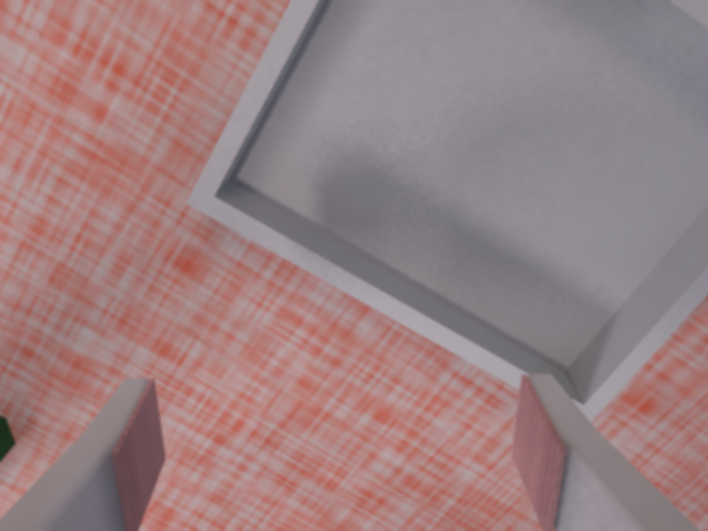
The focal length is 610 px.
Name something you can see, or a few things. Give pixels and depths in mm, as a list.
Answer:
- tray (516, 168): 235 mm

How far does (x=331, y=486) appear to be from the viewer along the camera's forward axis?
29.4 centimetres

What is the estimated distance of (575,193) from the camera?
0.239 meters

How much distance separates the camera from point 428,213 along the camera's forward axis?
241mm

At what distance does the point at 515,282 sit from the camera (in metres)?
0.252

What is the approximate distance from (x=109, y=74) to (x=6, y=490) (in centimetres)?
21.4

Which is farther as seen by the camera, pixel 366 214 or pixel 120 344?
pixel 120 344

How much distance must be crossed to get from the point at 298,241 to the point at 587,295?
0.123 metres

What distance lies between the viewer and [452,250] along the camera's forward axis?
0.810 feet

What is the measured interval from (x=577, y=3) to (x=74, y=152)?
19.5cm

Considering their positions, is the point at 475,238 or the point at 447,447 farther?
the point at 447,447

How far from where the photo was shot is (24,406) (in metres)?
0.279

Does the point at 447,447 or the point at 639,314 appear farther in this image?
the point at 447,447

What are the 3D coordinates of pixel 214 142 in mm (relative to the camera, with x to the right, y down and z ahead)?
(-54, -48, 234)

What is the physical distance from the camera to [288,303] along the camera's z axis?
259 millimetres

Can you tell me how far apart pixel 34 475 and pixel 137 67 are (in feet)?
0.675

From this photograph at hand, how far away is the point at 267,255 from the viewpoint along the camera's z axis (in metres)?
0.251

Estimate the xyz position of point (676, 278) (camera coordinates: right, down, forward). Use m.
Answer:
(0.122, 0.005, 0.234)
